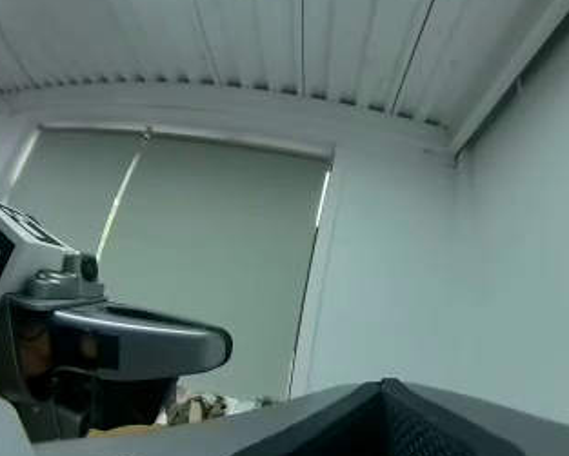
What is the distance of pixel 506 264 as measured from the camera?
3.547 ft

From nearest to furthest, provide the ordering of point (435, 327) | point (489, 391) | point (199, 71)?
point (489, 391) < point (435, 327) < point (199, 71)

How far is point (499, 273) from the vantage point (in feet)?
3.714

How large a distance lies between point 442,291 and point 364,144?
122.3 centimetres

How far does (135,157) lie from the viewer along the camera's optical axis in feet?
8.072

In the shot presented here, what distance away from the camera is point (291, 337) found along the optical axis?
1765 mm

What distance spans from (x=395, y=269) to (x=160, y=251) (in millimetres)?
1698

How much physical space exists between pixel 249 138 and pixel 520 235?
6.614 ft

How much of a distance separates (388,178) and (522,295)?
3.980 ft

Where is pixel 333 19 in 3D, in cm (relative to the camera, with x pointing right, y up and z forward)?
(20.1, 122.4, 141.3)

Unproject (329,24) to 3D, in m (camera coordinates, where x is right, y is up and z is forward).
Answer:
(0.188, 1.211, 1.452)

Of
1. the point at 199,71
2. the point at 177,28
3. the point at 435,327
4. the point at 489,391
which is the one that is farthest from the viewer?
the point at 199,71

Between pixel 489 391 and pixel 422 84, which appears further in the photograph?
pixel 422 84

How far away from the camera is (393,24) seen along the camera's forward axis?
1297 mm

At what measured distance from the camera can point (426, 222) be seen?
1.713m

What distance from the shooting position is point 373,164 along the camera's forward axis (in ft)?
6.268

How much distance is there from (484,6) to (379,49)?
2.193ft

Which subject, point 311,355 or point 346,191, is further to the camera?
point 346,191

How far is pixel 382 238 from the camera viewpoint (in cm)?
171.6

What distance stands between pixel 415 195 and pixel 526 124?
0.882 m

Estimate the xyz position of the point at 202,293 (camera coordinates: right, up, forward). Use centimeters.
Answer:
(-58.2, -44.4, 196.9)

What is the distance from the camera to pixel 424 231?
5.552ft

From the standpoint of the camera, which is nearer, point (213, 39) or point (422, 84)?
point (422, 84)
